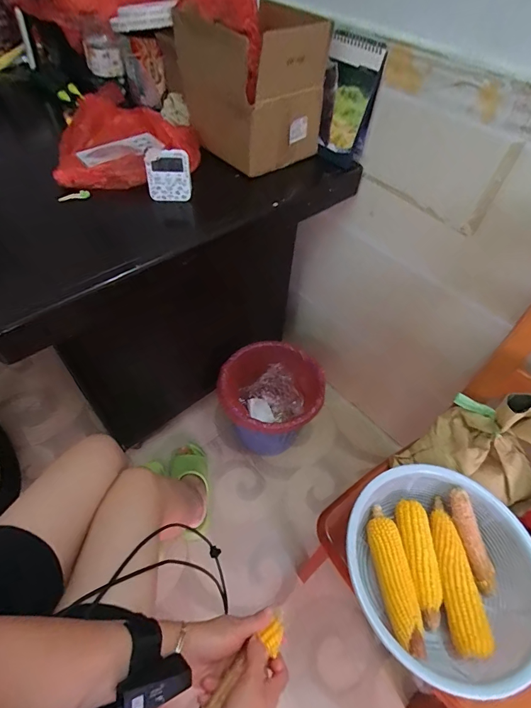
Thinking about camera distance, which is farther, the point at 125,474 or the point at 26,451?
the point at 26,451

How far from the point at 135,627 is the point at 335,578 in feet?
2.280

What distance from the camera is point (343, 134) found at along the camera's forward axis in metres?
0.762

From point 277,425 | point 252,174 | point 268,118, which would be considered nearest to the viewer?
point 268,118

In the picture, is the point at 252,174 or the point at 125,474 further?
the point at 252,174

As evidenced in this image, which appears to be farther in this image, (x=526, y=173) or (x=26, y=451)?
(x=26, y=451)

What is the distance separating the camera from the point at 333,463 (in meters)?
1.119

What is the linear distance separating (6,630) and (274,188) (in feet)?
2.506

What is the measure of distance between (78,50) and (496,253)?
3.647ft

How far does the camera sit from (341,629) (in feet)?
2.982

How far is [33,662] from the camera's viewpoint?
0.337m

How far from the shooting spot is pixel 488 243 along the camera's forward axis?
0.708 metres

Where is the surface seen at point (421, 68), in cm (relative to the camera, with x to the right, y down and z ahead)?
(26.6, -48.9, 64.5)

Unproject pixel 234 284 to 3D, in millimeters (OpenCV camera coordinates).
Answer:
(-67, -149, 806)

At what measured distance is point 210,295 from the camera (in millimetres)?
780

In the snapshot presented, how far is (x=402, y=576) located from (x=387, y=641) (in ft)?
0.288

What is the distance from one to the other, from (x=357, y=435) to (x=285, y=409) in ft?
0.752

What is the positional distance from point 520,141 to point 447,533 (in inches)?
24.98

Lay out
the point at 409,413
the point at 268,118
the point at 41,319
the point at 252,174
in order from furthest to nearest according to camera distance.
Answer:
the point at 409,413
the point at 252,174
the point at 268,118
the point at 41,319

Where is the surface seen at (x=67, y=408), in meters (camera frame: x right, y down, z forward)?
(-0.615, 0.169, 1.173)

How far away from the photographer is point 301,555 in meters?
1.013

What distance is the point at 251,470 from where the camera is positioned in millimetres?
1152

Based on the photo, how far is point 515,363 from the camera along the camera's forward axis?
66.3cm
